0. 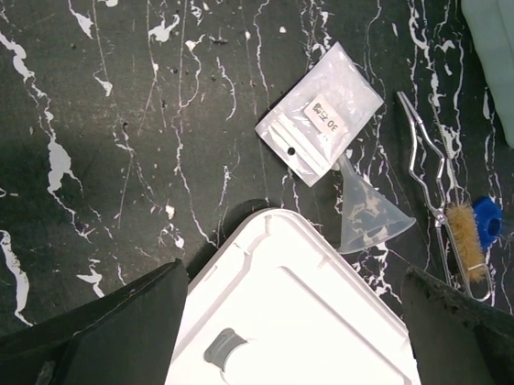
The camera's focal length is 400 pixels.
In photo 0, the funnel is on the right.
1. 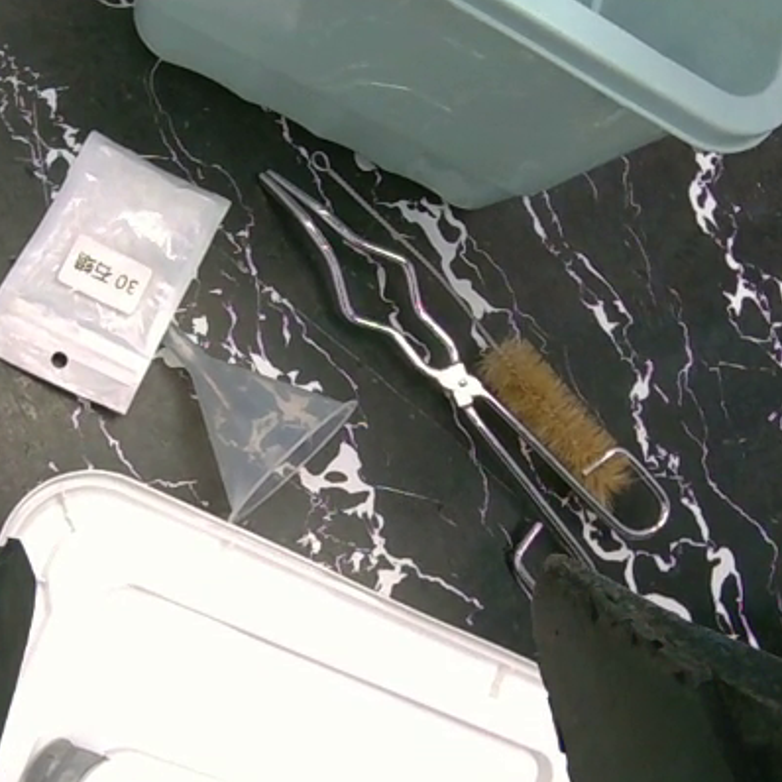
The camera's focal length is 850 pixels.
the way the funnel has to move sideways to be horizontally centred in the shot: right.
